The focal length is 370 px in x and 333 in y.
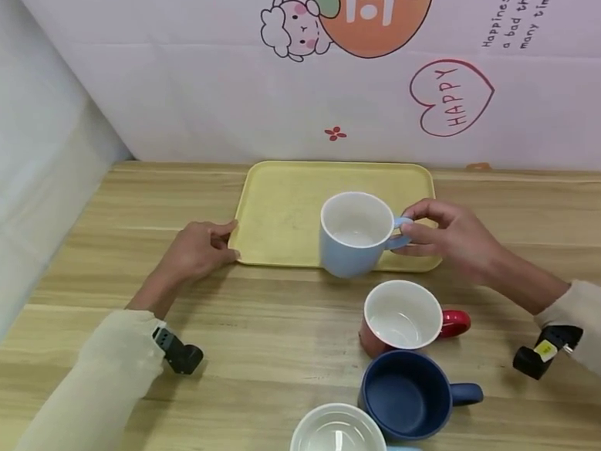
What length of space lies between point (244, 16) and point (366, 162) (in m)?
0.303

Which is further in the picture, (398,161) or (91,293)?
(398,161)

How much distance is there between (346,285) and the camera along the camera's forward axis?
49.7 cm

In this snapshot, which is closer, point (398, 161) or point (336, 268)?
point (336, 268)

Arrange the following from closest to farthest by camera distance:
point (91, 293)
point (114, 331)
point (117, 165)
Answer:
point (114, 331) < point (91, 293) < point (117, 165)

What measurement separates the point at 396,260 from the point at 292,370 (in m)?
0.204

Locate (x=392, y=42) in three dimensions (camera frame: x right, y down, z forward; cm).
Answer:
(11.1, -24.4, 42.4)

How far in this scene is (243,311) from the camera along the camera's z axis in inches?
19.32

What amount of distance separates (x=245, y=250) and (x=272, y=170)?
0.164 m

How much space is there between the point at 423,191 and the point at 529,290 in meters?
0.264

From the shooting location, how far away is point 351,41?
43.1 centimetres

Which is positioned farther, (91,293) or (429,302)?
(91,293)

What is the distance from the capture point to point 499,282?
372 millimetres

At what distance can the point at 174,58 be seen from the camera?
1.574 feet

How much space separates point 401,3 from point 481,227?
286 millimetres

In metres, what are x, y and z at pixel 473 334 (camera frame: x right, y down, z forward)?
(0.214, 0.149, 0.449)

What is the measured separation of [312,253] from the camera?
0.537 m

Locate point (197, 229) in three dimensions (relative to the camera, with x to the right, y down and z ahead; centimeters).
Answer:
(-13.1, 0.5, 47.7)

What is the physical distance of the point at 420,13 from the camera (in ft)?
1.288

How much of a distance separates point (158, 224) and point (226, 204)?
11.0 cm

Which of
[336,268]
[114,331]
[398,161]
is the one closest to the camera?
[114,331]

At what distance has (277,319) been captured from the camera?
484 mm

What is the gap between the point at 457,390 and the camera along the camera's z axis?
1.157 ft
